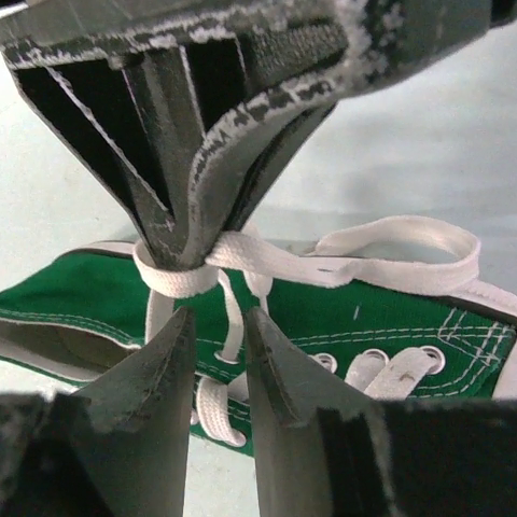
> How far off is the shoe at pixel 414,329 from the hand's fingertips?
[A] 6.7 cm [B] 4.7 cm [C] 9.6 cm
A
